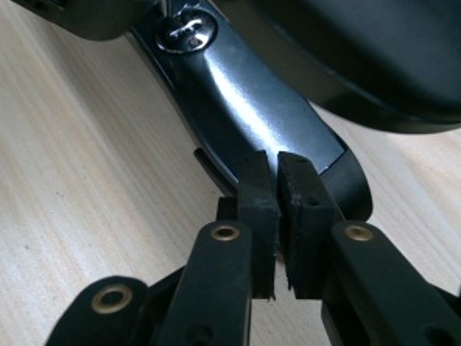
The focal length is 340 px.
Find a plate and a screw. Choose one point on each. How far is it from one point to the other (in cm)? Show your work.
Plate: pixel (248, 105), depth ~ 13.4 cm
Screw: pixel (181, 30), depth ~ 14.4 cm
Offset across the image ~ 4.4 cm
Depth offset = 14.4 - 13.4 = 1.0 cm
Straight-line distance = sqrt(offset across the image**2 + depth offset**2) = sqrt(4.4**2 + 1.0**2) = 4.5 cm
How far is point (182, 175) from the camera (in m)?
0.138
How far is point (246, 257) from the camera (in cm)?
6.2
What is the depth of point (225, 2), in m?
0.064
